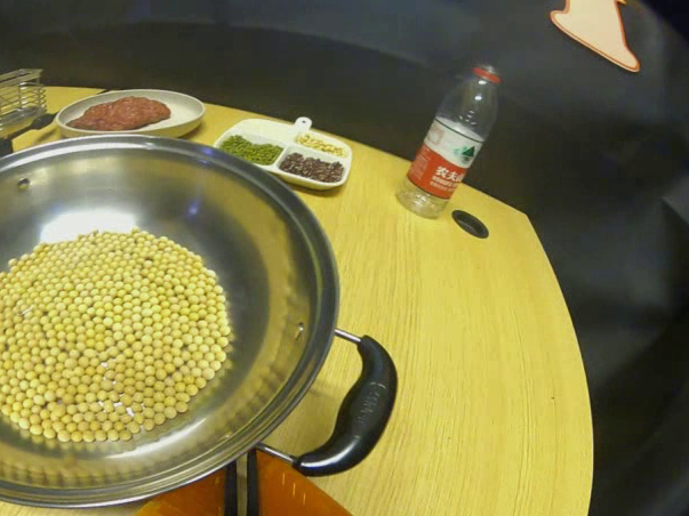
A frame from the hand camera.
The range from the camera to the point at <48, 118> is 0.348 m.
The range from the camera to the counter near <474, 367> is 0.288 m.
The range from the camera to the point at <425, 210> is 0.441 m.
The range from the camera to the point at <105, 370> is 0.152 m.
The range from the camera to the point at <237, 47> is 0.484 m.
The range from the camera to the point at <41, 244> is 0.192 m.
